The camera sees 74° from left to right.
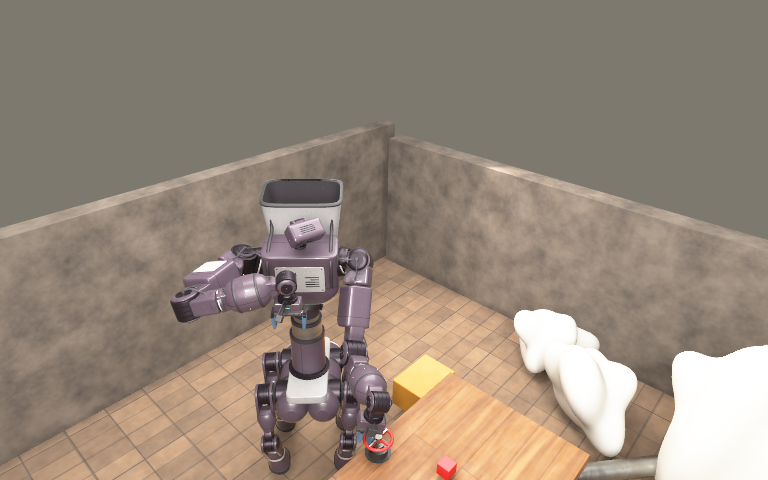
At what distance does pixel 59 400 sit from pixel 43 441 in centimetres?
24.5

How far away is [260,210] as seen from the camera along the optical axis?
11.039 feet

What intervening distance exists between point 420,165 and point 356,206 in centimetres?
60.1

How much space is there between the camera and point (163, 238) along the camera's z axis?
9.545 feet

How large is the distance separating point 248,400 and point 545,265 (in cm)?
210.0

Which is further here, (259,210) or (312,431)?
(259,210)

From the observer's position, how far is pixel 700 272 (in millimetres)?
2827

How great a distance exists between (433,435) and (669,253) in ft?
6.063

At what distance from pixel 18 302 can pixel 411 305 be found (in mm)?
2480

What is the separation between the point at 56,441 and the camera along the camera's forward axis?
9.170 ft

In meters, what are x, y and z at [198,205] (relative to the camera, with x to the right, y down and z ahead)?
(-1.084, -0.202, 3.006)

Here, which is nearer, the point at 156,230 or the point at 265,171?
the point at 156,230

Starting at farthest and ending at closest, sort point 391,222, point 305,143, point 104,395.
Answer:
point 391,222
point 305,143
point 104,395

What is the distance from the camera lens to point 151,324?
9.980 feet

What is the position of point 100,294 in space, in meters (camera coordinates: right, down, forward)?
(-1.512, 0.291, 2.744)

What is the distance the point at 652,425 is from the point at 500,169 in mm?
1810

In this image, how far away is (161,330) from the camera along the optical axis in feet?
10.198

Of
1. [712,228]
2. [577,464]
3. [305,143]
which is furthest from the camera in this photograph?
[305,143]

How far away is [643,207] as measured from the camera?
9.871ft

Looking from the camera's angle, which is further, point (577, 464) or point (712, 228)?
point (712, 228)

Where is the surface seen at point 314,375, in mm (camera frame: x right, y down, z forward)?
(-328, 640, 2430)

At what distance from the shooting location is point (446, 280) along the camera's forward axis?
13.650 ft

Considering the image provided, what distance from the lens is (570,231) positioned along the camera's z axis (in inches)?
128.72
